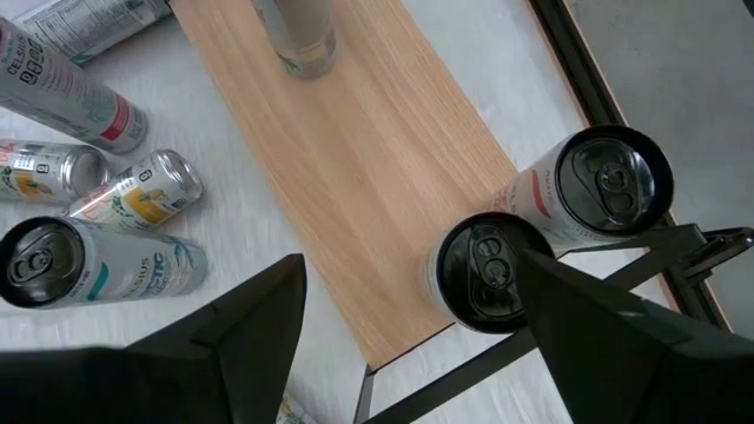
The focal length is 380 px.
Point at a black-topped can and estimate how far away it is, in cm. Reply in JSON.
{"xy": [593, 192], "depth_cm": 17.7}
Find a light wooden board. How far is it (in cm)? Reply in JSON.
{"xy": [383, 160], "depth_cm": 34.2}
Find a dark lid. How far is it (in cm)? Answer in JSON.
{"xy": [485, 242], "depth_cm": 17.3}
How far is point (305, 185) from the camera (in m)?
0.341
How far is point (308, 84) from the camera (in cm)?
35.8
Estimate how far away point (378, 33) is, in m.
0.364
